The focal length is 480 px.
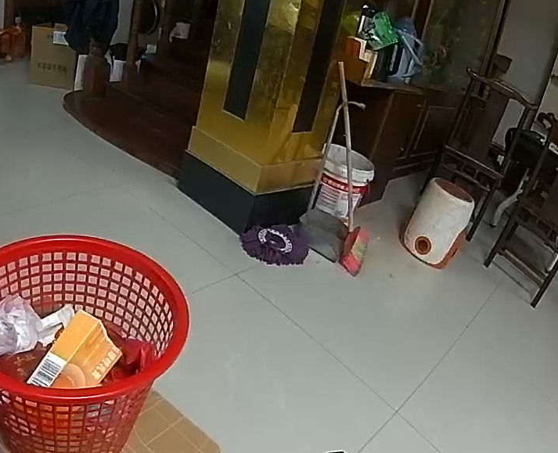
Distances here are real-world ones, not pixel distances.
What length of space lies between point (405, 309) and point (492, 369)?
48.4cm

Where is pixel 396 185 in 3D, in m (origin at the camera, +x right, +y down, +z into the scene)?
(0.850, -0.308, 3.380)

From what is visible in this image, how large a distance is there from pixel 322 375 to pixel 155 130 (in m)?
1.731

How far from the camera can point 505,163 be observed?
2857mm

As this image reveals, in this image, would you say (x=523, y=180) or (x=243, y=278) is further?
(x=523, y=180)

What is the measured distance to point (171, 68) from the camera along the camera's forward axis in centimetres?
299.7

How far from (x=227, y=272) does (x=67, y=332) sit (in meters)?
1.495

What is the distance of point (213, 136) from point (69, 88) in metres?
1.837

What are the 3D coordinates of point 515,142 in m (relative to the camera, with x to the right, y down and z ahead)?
(1.515, -0.580, 2.746)

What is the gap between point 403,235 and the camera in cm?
261.6

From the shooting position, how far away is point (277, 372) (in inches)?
58.50

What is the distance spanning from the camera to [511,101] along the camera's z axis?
3.022m

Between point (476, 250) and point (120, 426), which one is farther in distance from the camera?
point (476, 250)

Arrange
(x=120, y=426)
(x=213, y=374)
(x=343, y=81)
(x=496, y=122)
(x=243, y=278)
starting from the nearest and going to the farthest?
(x=120, y=426)
(x=213, y=374)
(x=243, y=278)
(x=343, y=81)
(x=496, y=122)

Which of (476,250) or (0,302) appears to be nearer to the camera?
(0,302)

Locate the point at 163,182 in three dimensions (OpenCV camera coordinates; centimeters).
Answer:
(-56.8, -22.4, 235.6)

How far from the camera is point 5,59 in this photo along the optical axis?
3.797m

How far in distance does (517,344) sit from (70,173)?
2384mm

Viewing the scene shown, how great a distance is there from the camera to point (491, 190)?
2.900 metres

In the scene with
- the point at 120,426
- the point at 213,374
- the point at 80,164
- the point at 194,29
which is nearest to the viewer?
the point at 120,426

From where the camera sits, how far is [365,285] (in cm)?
211.1

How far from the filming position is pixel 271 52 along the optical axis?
182.8cm

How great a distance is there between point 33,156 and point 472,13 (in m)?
3.682
